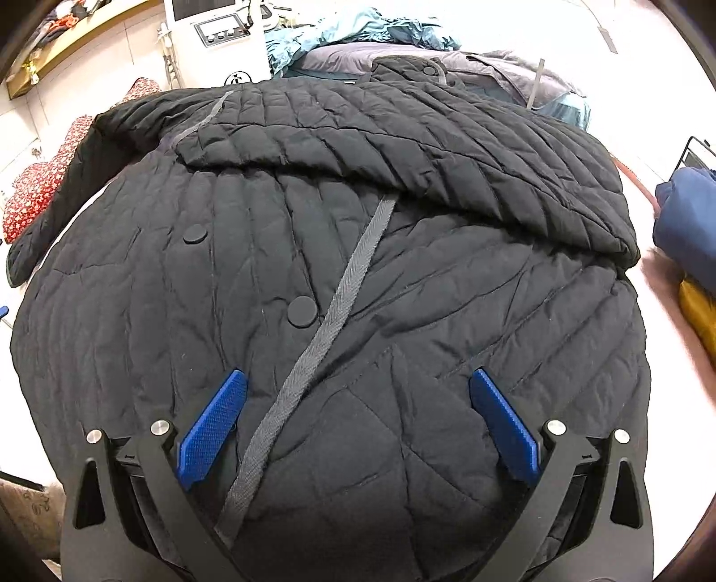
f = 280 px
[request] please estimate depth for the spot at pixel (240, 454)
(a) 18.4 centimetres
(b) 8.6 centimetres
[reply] b
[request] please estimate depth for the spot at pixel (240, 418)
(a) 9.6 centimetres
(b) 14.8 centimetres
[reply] a
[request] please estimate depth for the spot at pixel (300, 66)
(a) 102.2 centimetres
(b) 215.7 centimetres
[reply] a
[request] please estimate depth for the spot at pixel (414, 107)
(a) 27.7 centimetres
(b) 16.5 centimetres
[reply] b
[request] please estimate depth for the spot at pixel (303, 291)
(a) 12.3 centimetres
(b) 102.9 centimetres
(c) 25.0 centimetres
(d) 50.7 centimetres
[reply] a
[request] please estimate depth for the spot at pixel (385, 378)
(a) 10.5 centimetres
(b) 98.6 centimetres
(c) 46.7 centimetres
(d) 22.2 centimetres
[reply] a
